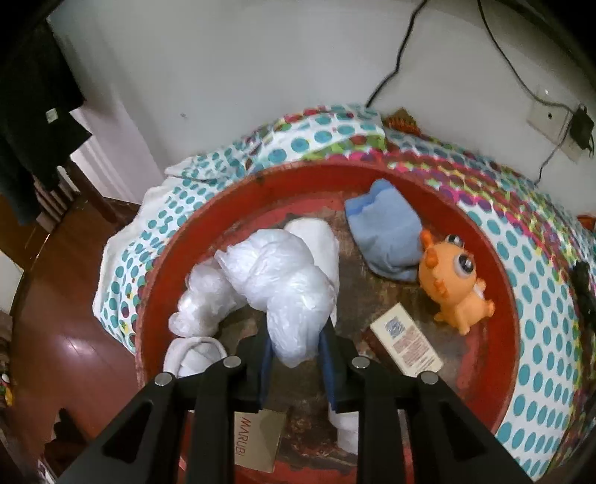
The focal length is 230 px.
| the spot at (144, 368) z distance from camera (cm) | 13.1 |
| 3D distance between the spot at (321, 108) and the spot at (256, 227) (cm) | 23.6 |
| the spot at (177, 209) vs the spot at (256, 227) nearer | spot at (256, 227) |
